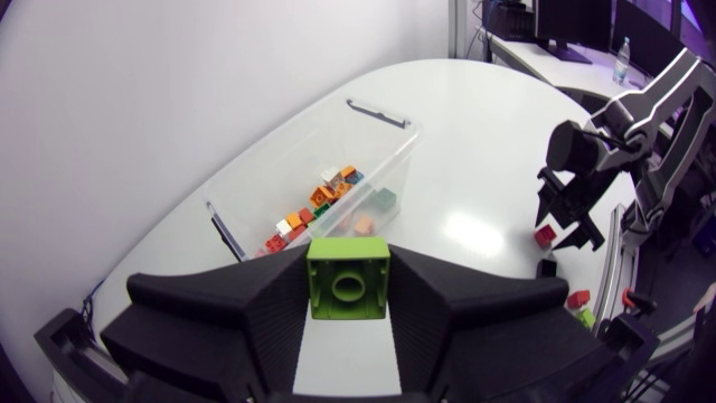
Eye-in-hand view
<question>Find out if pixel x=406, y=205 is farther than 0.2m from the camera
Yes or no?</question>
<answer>yes</answer>
